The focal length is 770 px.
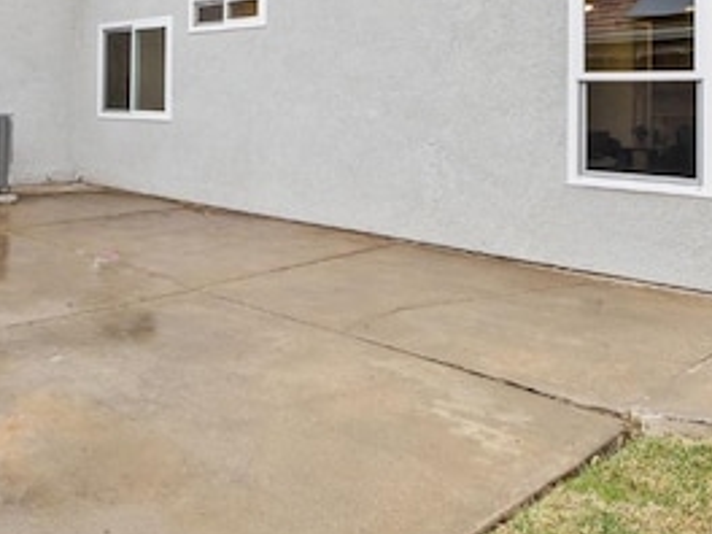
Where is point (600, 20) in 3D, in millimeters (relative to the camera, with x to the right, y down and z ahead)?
(1905, -1985, 6224)

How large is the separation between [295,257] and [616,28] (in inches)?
126

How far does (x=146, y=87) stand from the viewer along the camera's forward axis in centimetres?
1008

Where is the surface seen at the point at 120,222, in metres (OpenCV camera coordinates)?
(-2.61, -0.50, 8.24)

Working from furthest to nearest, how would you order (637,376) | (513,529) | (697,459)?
1. (637,376)
2. (697,459)
3. (513,529)

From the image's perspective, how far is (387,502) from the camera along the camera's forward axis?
9.58 ft

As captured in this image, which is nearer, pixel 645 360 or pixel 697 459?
pixel 697 459

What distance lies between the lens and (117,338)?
452 cm

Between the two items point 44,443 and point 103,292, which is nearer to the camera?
point 44,443

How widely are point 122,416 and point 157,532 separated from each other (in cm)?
96

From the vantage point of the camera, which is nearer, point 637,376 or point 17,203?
point 637,376

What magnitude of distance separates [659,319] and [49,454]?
3941mm

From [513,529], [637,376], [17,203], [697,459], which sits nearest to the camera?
[513,529]

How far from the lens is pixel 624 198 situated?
631cm

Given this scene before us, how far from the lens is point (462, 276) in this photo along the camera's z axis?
639 centimetres

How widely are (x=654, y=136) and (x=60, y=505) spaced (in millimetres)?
5089

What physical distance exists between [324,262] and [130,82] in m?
5.28

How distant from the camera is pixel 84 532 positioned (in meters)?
2.57

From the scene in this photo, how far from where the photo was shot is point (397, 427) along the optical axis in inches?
140

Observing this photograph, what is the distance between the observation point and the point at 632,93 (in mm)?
6189

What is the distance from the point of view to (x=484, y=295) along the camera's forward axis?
5.83 m

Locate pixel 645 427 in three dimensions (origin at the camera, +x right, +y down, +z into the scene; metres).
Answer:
(1.23, 0.67, 3.74)

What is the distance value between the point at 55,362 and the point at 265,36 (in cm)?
558
